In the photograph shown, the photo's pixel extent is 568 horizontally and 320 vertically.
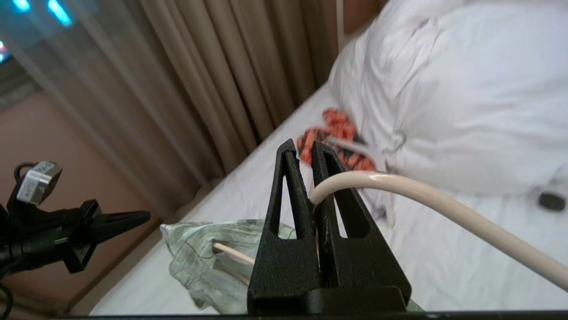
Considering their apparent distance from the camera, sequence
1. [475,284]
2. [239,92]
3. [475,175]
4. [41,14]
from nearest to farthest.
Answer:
[475,284] → [475,175] → [41,14] → [239,92]

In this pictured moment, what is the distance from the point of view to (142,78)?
156.5cm

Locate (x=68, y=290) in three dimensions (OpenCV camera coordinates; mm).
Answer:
(-1232, 728, 1603)

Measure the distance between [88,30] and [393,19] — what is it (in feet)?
4.29

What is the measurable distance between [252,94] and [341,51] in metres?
0.70

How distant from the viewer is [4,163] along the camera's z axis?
3.924 feet

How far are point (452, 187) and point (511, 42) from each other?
0.43m

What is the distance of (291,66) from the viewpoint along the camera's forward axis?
6.638 ft

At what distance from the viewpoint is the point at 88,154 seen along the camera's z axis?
4.758 ft

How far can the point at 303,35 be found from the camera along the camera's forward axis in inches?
78.38

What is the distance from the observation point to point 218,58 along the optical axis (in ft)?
5.45

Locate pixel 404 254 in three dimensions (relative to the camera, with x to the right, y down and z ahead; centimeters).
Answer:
(34.0, 26.6, 80.9)

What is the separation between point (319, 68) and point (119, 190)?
1.60 meters

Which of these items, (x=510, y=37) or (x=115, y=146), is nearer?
(x=510, y=37)

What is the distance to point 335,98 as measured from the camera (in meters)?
1.34

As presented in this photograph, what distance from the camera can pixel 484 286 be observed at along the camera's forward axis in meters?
0.71

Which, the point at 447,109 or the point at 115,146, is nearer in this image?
the point at 447,109
